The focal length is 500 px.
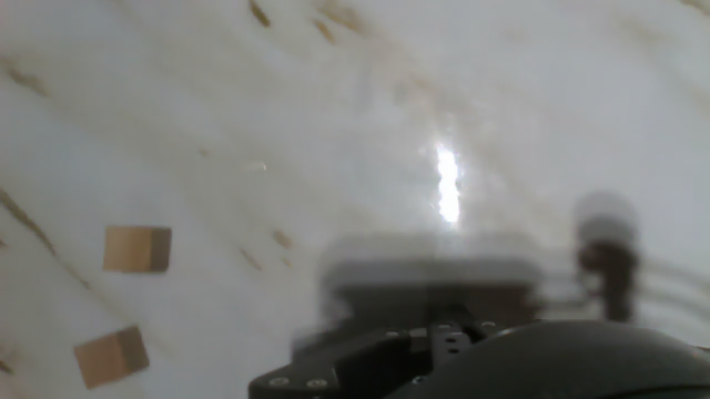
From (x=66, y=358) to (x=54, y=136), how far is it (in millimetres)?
102

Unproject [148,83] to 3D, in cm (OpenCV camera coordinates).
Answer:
(-10.0, -5.5, 23.5)

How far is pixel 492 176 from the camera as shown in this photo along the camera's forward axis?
8.76 inches

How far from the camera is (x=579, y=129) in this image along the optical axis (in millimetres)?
222

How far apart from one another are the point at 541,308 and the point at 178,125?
0.18 m

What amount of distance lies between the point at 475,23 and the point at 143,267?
0.19 m

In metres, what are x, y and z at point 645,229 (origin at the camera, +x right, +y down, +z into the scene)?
(0.122, 0.012, 0.217)

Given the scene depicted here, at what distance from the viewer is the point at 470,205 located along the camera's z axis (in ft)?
0.73

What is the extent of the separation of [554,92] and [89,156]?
214 millimetres

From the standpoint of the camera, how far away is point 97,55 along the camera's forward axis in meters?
0.24

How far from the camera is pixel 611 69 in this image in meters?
0.22

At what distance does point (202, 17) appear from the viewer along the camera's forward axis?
236 mm

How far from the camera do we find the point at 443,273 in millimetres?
221

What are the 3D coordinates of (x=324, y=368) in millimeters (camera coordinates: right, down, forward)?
(-8, 38, 113)

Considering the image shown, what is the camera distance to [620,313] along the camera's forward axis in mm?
215

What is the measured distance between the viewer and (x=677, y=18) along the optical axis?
22.3cm

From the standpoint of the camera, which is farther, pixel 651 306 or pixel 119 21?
pixel 119 21

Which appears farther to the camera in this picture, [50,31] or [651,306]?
[50,31]

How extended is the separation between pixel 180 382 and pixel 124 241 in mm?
68

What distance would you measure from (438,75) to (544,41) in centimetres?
4.9
